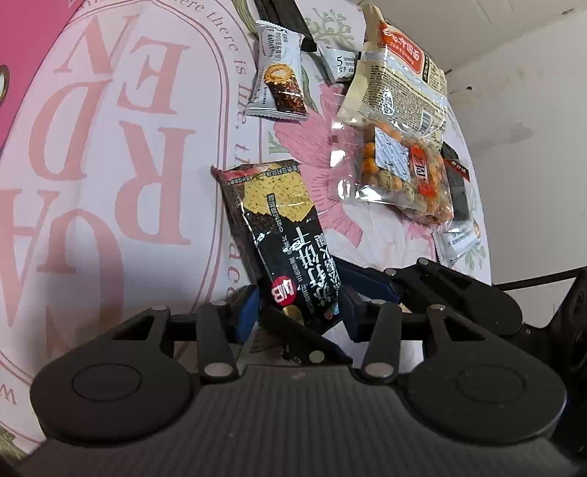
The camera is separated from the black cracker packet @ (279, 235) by 15.8 cm.
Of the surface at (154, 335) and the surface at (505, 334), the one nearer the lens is the surface at (154, 335).
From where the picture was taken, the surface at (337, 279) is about 17.8 cm away.
